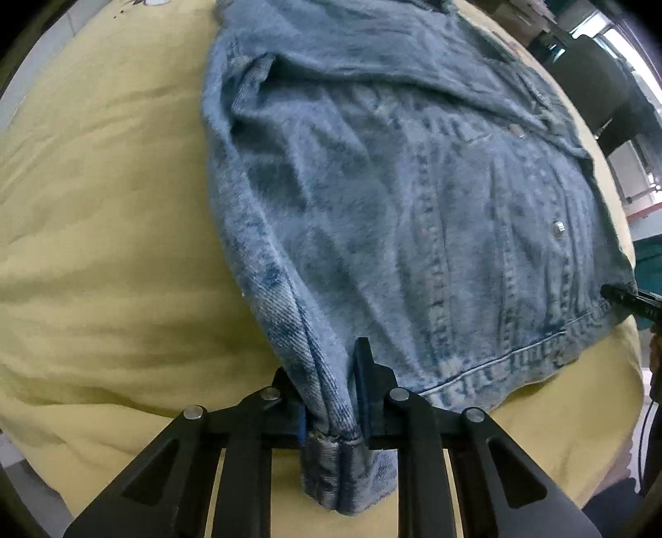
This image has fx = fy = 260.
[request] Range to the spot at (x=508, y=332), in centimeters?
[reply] Somewhere near 14.0cm.
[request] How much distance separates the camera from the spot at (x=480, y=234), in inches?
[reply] Maybe 5.6in.
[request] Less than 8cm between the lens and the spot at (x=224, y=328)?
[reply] no
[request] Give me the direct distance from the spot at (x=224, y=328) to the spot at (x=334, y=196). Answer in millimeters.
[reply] My estimate is 89mm.
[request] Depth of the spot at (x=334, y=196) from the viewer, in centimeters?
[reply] 13.0cm.
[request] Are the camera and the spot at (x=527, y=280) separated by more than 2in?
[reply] yes
